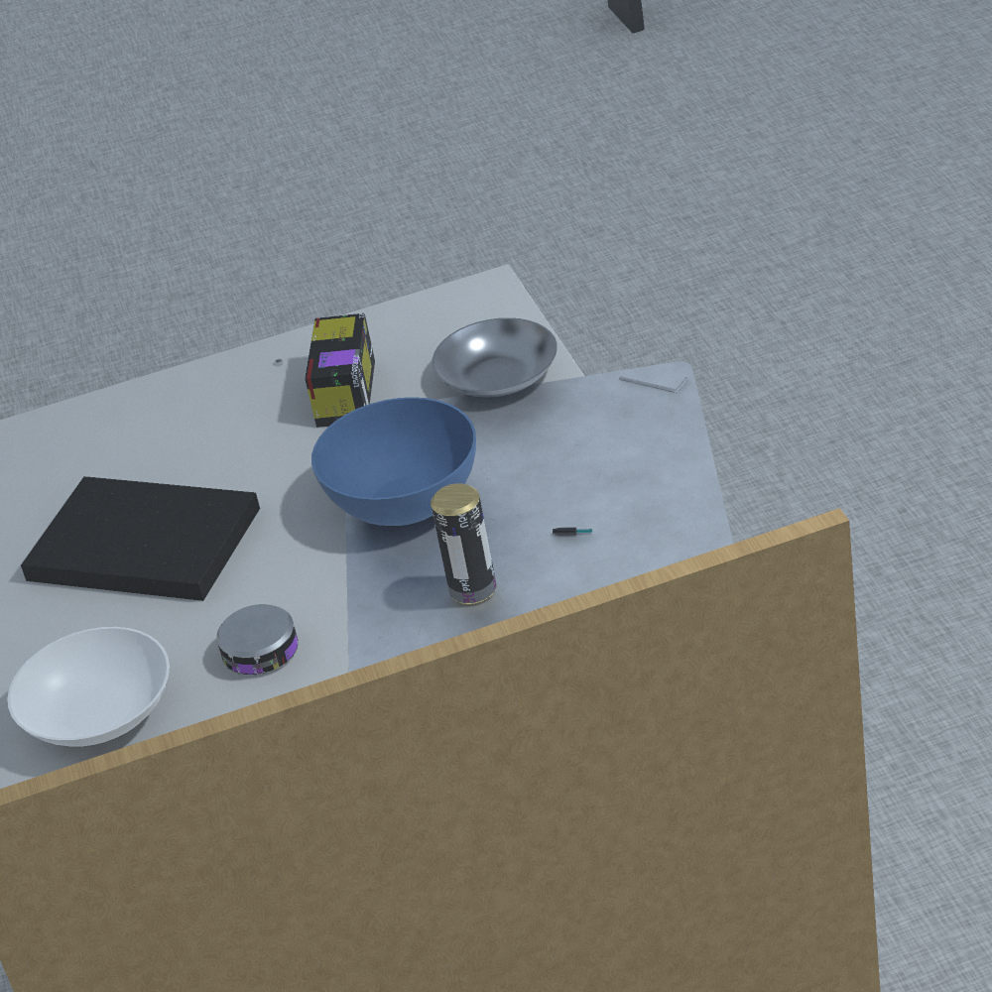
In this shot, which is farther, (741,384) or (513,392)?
(741,384)

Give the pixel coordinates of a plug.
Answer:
(569, 531)

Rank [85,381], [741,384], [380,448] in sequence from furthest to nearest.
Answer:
[85,381], [741,384], [380,448]

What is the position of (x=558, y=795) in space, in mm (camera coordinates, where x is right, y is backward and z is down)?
(58, -2125, 276)

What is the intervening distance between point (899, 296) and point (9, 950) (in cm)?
267.8

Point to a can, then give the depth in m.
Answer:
(463,543), 2.468 m

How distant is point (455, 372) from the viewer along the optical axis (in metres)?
2.86

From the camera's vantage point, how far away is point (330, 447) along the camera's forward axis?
2.69 m

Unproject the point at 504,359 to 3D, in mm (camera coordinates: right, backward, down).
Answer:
(11, -2880, -171)

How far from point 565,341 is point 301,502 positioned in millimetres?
1684

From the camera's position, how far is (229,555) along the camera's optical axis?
265.1cm

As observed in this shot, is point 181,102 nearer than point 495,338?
No

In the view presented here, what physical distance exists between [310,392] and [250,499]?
0.18 metres

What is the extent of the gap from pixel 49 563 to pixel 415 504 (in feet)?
1.43

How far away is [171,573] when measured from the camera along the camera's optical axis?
2605 mm

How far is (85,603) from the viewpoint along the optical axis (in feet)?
8.62

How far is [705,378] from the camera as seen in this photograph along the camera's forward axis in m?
4.18

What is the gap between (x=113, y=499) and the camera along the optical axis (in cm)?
273.3

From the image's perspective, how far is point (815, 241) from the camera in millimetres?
4479
